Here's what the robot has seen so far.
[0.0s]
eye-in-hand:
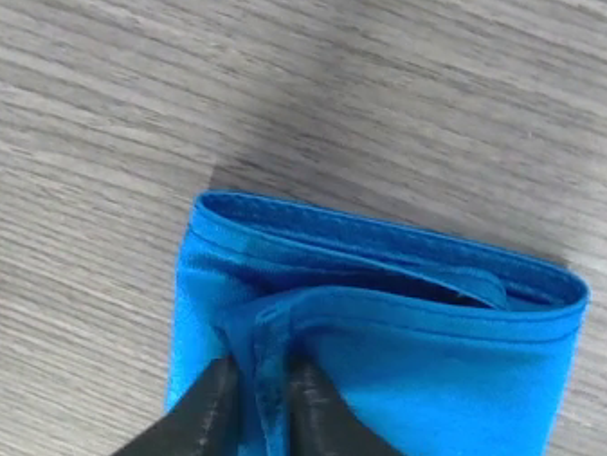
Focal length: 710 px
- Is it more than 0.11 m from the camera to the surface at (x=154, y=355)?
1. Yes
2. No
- 1.
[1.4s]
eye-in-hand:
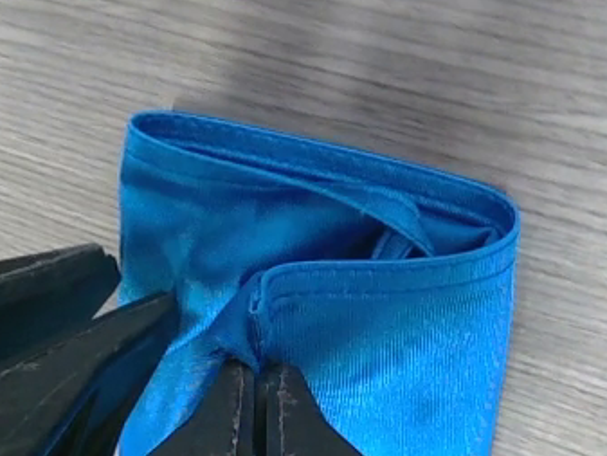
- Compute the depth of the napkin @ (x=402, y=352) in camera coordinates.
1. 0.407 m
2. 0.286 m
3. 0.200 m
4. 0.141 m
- 4.
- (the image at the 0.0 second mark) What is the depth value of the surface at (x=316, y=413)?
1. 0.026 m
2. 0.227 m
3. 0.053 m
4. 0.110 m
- 4.
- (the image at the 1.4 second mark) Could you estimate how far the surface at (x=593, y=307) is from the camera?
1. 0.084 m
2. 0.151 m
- 2.
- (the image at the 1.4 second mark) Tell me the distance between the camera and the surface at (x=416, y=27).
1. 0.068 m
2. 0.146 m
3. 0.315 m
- 2.
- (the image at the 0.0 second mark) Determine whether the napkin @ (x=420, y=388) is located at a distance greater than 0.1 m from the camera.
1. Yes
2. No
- 1.
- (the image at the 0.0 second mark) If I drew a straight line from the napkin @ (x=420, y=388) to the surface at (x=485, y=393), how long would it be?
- 0.014 m
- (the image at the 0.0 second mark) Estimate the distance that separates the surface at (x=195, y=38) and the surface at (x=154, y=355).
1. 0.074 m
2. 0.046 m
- 1.
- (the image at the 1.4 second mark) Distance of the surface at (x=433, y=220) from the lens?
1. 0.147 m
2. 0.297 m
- 1.
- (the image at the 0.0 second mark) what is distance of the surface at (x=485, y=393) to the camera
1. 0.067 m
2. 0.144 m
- 2.
